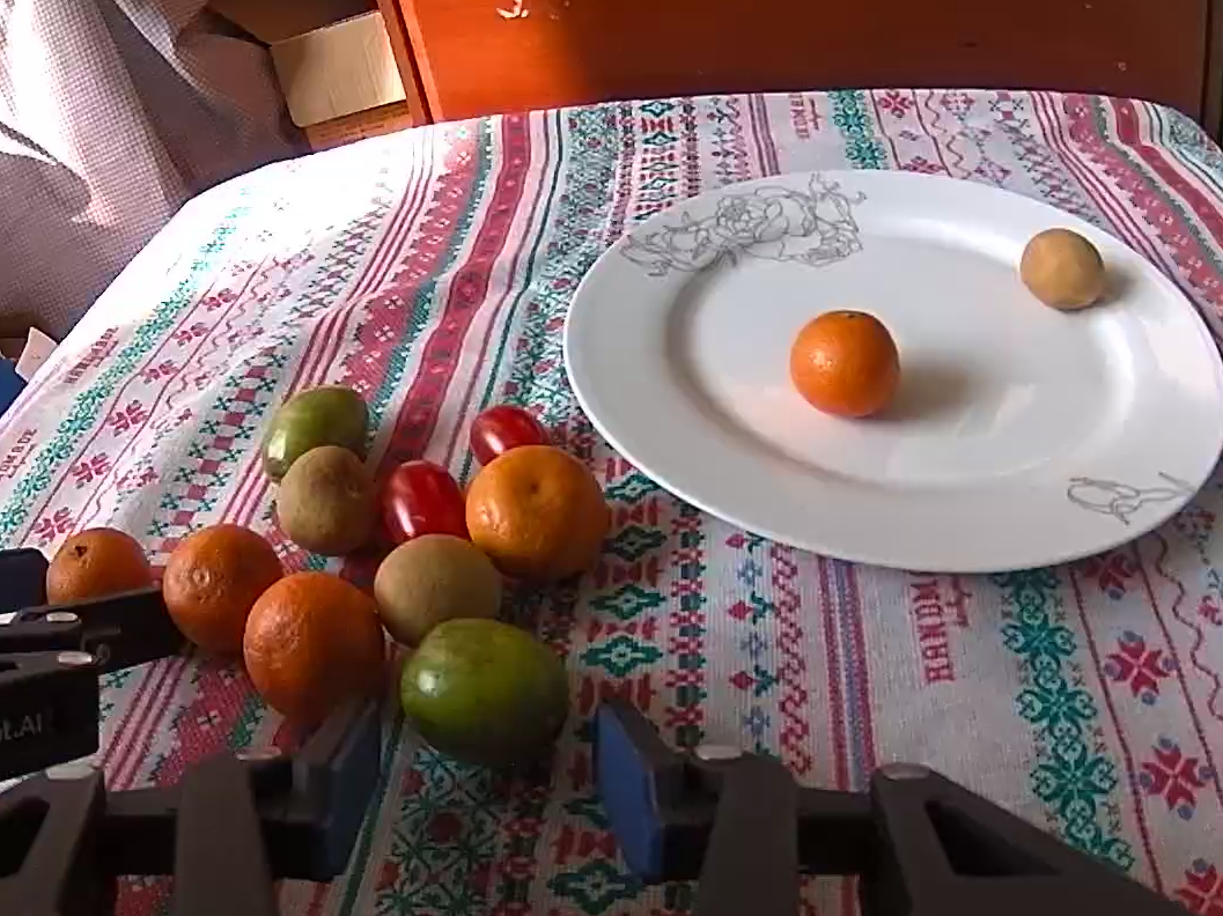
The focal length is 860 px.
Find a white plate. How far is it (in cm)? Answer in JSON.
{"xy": [726, 382], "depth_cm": 23.3}
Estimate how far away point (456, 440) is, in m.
0.25
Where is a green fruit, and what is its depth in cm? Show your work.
Position in the image: (484, 692)
Endpoints: (402, 666), (566, 719)
Span in pixels = √((566 - 402)² + (719 - 666)²) = 172 px
Physical span ≈ 3.3 cm
Depth = focal length · physical span / span in pixels = 860 · 3.3 / 172 = 16.5 cm
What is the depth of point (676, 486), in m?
0.19
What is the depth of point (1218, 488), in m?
0.17
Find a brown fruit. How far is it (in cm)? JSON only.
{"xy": [1063, 268], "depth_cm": 20.8}
